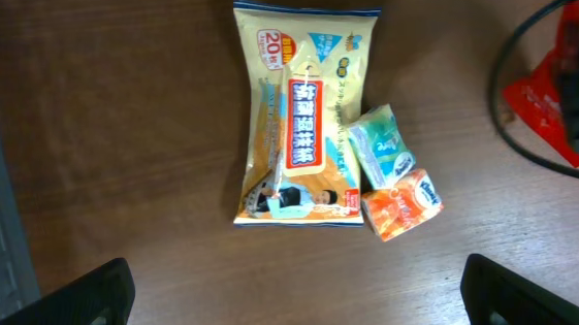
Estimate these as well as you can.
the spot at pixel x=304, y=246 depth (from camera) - 37 centimeters
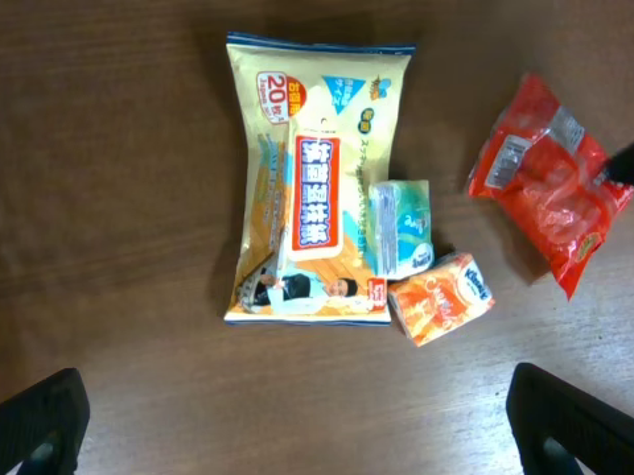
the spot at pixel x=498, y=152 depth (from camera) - 36 centimeters
